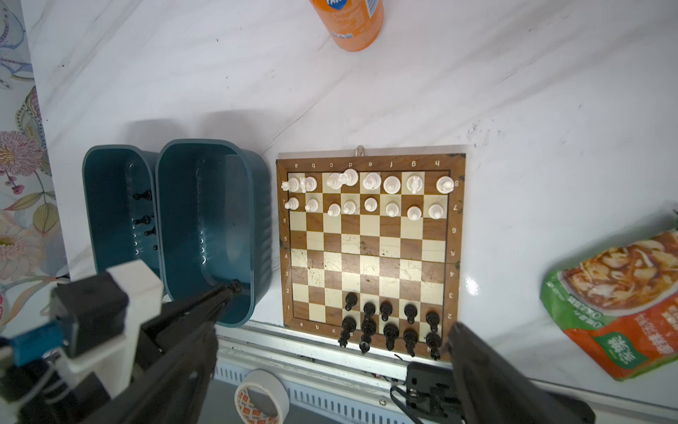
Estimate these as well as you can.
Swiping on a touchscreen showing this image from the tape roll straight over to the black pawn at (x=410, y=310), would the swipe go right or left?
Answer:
Right.
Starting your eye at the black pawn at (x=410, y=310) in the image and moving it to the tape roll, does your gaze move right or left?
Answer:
Left.
